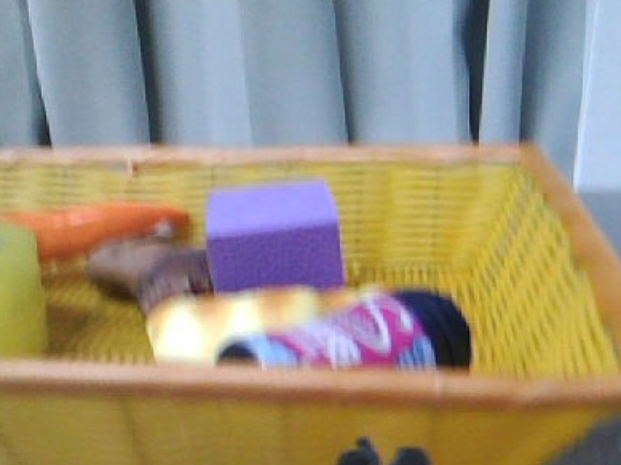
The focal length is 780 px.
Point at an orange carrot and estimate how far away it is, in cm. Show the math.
Pixel: (67, 232)
Edge pixels: (88, 205), (92, 248)
Span in the image = sqrt((92 - 88)^2 + (248 - 205)^2) = 43 px
Actual span: about 2.4 cm
Distance from the camera = focal length * actual span / span in the image = 780 * 2.4 / 43 = 43.5 cm
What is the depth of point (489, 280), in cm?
40.8
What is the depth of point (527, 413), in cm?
19.1
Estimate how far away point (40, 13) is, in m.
0.584
